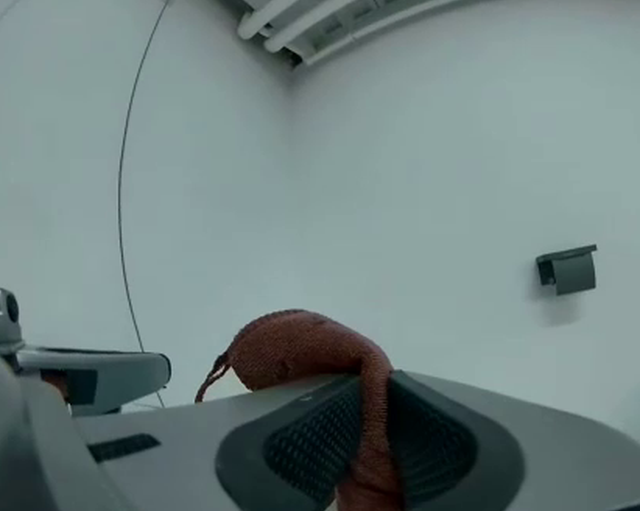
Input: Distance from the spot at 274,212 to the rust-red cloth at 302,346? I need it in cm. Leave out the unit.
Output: 106.3
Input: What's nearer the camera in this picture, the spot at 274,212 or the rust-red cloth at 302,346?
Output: rust-red cloth at 302,346
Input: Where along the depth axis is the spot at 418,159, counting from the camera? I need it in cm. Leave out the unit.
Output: 84.3
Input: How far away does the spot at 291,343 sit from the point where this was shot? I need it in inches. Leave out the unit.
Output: 4.2
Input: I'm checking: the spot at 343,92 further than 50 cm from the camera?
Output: Yes
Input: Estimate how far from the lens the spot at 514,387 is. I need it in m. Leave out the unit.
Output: 0.556
